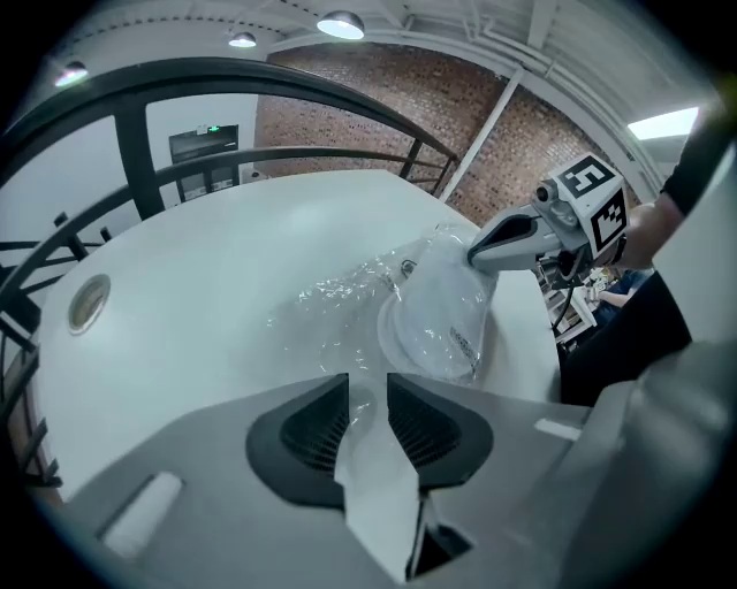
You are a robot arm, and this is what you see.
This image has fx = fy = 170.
the spot at 415,426 z distance from camera:
0.07 meters.
the spot at 237,178 depth (from camera):
4.19 meters.
depth at the spot at 356,139:
2.66 meters.
